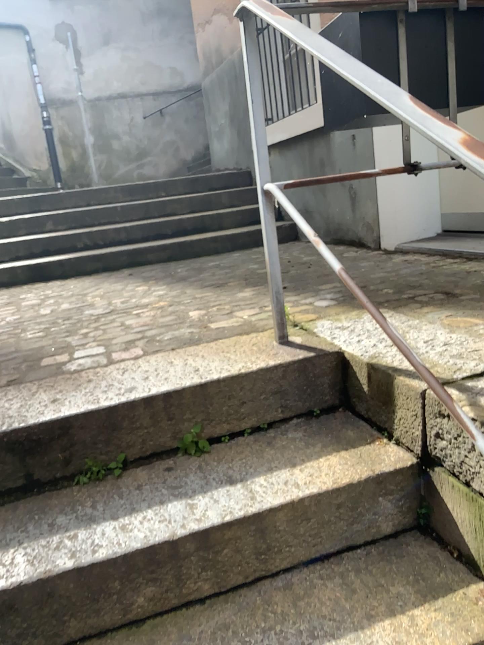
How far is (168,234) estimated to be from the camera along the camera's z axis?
422 centimetres

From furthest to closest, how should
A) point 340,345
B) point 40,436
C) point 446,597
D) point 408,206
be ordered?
point 408,206 → point 340,345 → point 40,436 → point 446,597

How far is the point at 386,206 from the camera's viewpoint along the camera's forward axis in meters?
3.11

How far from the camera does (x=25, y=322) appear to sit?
234cm

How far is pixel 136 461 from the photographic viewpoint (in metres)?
1.35

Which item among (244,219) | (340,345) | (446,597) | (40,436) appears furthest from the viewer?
(244,219)

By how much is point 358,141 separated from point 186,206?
5.61 ft

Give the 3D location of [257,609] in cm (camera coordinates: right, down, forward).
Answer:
(3, 58, 107)

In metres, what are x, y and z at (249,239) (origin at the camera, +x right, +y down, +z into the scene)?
(0.07, -0.59, 4.16)

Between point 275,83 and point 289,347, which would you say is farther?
point 275,83

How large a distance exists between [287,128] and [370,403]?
3104 millimetres

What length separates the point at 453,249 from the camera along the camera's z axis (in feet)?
8.71

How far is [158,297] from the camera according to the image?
2.53 m

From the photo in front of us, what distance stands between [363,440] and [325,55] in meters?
0.86

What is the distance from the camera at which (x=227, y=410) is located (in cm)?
140

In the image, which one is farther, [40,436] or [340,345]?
[340,345]

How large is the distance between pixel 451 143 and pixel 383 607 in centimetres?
84

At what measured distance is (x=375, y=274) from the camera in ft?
7.68

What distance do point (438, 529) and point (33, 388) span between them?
42.0 inches

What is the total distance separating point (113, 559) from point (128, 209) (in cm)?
386

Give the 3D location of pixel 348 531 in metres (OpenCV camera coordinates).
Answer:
(0.24, 0.48, 1.20)

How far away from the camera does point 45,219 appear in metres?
4.32

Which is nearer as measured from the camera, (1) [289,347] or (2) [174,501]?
(2) [174,501]
